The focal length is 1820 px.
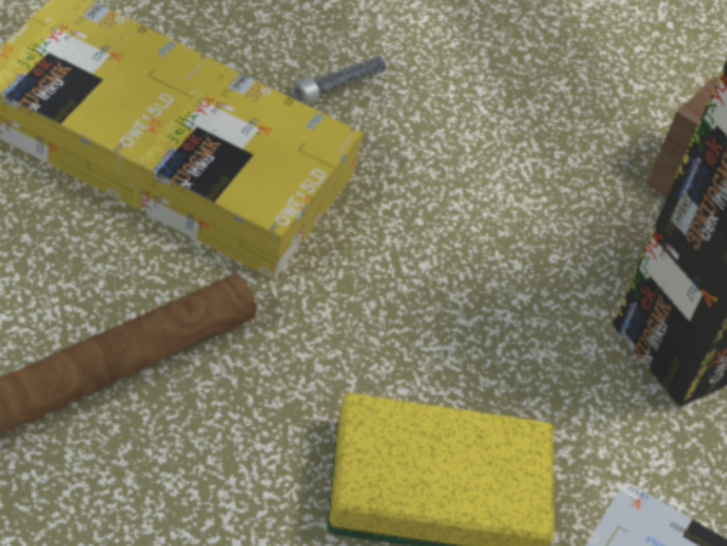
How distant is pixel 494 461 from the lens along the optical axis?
866 mm

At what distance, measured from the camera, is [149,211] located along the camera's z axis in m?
0.96

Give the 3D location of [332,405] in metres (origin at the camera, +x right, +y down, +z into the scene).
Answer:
(-0.016, 0.066, 0.902)

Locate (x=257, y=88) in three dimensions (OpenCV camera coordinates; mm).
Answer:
(-58, -100, 985)

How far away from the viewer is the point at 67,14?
99.8cm

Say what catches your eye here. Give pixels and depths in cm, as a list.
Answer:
- sponge (443, 478): 85.4 cm

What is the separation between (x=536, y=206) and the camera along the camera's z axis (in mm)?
1012

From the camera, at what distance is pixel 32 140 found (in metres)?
0.97

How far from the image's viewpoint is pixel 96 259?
937mm

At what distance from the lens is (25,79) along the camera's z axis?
961mm

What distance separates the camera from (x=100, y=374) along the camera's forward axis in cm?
86.7
